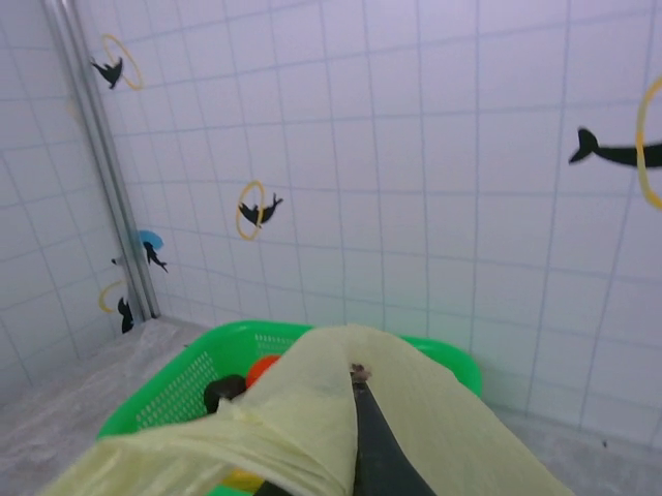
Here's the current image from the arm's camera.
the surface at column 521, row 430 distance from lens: 48.6 cm
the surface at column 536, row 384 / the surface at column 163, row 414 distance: 46.2 cm
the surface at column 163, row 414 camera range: 47.9 cm
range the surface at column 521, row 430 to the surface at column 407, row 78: 44.1 cm
